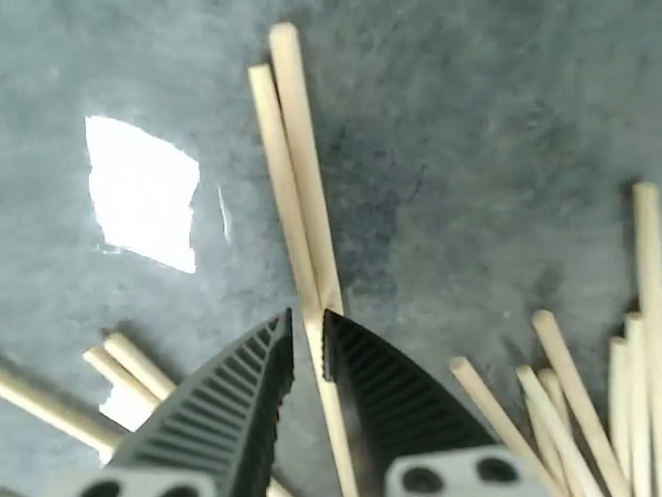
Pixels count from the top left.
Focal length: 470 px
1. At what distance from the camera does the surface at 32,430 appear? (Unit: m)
Roughly 0.156 m.
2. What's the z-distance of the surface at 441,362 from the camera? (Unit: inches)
Estimated at 5.6 in.
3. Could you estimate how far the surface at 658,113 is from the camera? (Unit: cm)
10.6 cm from the camera.
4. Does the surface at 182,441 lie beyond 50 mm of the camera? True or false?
true
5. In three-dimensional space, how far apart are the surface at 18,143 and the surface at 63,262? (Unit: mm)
It comes to 33 mm.
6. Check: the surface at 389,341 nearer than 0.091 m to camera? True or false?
false
